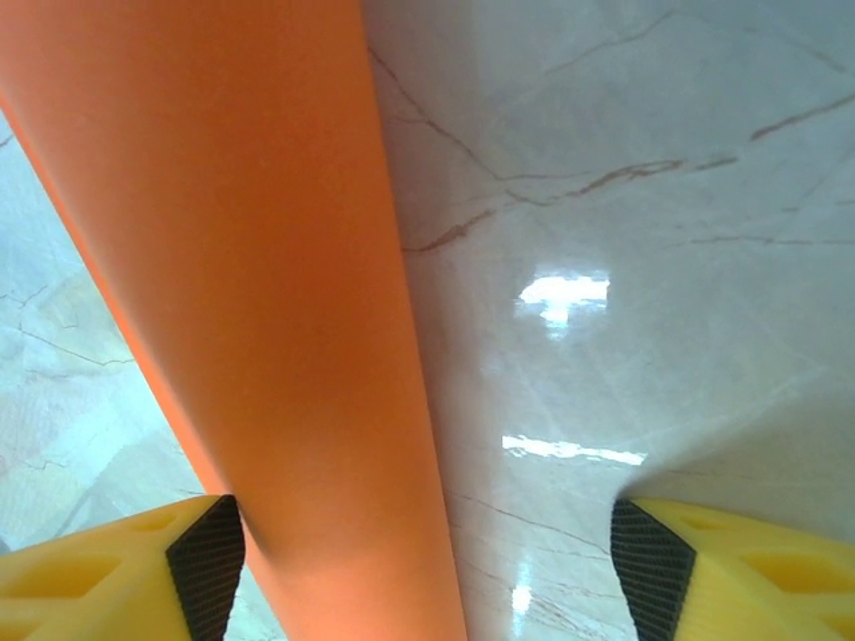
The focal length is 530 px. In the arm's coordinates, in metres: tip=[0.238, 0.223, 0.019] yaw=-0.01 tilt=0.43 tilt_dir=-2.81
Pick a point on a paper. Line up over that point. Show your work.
Paper: pixel (269, 267)
Where the gripper would land: (448, 481)
Error right in the image: about -0.020 m
Error up in the image: about 0.049 m
Image right, in the arm's axes = (cos(yaw), sin(yaw)) = (cos(-0.01), sin(-0.01)) = (1.000, -0.010)
Image up, in the arm's axes = (-sin(yaw), cos(yaw)) = (0.010, 1.000)
Move = error right * image right + error up * image up = -0.020 * (1.000, -0.010) + 0.049 * (0.010, 1.000) = (-0.020, 0.049) m
Target = tip + move = (0.238, 0.223) + (-0.020, 0.049) = (0.218, 0.272) m
Length of the move = sqrt((-0.020)^2 + 0.049^2) = 0.053 m
Already lined up (within 0.02 m)? 0.053 >= 0.02, so no
